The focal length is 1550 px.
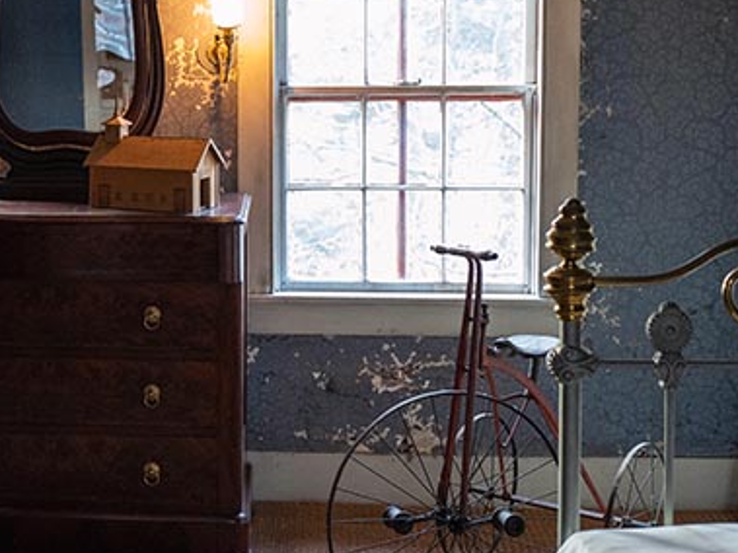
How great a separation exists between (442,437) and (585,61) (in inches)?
58.9

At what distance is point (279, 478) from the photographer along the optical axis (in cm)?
603

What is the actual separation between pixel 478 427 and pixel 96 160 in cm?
179

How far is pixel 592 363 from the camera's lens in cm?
331

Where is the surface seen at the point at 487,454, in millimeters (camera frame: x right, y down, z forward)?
(434, 661, 5909)

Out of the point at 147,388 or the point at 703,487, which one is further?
the point at 703,487

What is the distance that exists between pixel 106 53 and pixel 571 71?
5.63 ft

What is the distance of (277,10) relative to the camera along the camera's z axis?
229 inches

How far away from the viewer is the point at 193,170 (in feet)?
16.7

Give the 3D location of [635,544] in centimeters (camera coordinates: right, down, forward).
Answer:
(50, 51, 305)

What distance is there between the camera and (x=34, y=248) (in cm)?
508

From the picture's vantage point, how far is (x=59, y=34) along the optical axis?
18.7ft

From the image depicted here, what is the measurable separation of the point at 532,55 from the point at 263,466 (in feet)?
6.10

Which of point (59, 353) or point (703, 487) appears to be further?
point (703, 487)

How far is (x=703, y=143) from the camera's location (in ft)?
19.3

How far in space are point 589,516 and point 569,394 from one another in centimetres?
247

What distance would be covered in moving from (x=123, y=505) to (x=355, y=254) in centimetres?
138

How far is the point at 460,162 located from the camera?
5.93 meters

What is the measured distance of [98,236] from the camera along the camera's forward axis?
5.07 m

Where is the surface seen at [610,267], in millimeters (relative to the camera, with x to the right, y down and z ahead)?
(884, -35, 5911)
